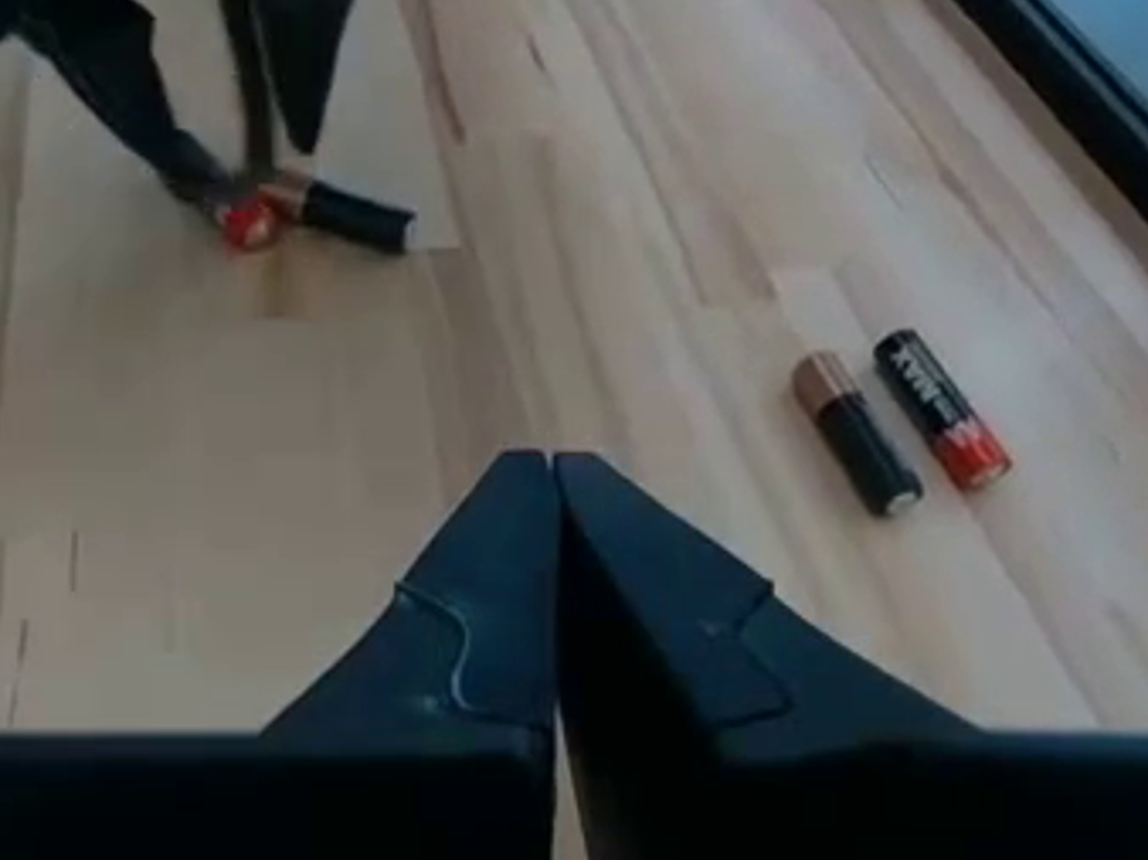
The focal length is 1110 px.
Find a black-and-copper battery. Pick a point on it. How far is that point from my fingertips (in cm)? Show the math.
Where the fingertips would meet: pixel (536, 501), depth ≈ 10.9 cm
Black-and-copper battery: pixel (884, 480), depth ≈ 28.9 cm
Forward = object depth - fingertip depth = 28.9 - 10.9 = 18.0 cm
Right of the fingertips ≈ 10.9 cm
Down from the fingertips ≈ 2.5 cm
Total distance = √(forward² + right² + down²) = √(18.0² + 10.9² + 2.5²) = 21.2 cm
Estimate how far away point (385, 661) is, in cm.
6.6
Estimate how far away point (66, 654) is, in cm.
24.5
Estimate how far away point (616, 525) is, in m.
0.09
